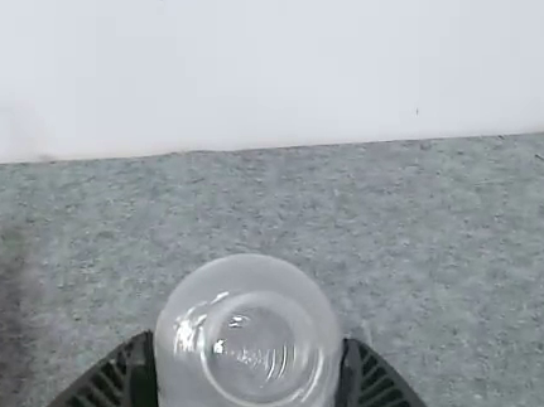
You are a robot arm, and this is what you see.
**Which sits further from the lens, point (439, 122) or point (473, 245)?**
point (439, 122)

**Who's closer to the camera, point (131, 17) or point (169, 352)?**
point (169, 352)

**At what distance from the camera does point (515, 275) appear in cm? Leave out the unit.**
40

